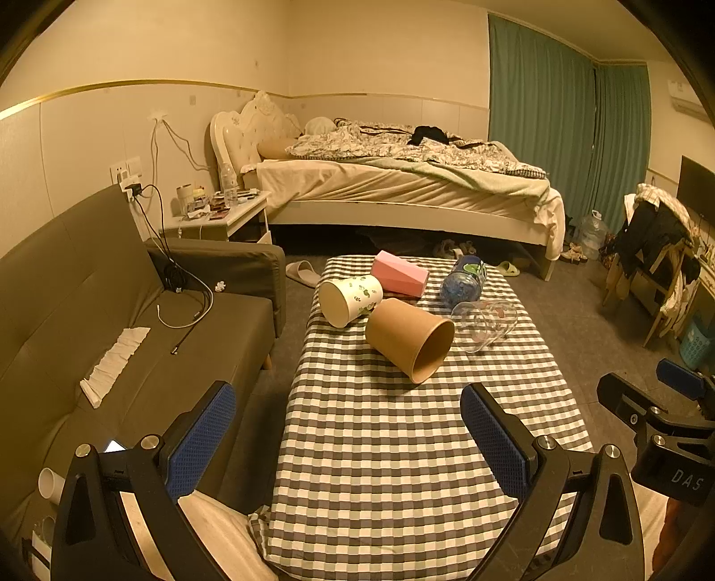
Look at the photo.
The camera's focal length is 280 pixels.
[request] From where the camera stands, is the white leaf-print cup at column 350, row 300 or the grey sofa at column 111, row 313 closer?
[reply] The white leaf-print cup, by the look of it.
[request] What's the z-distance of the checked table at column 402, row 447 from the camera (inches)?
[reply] The checked table at column 402, row 447 sits about 10.6 in away.
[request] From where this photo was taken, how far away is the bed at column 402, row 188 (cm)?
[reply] Roughly 136.4 cm.
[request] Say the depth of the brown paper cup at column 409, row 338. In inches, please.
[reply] 12.0 in or so.
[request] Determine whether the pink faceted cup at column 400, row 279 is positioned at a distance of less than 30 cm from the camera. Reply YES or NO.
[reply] NO
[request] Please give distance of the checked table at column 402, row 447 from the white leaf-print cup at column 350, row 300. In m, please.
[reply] Looks like 0.209 m.
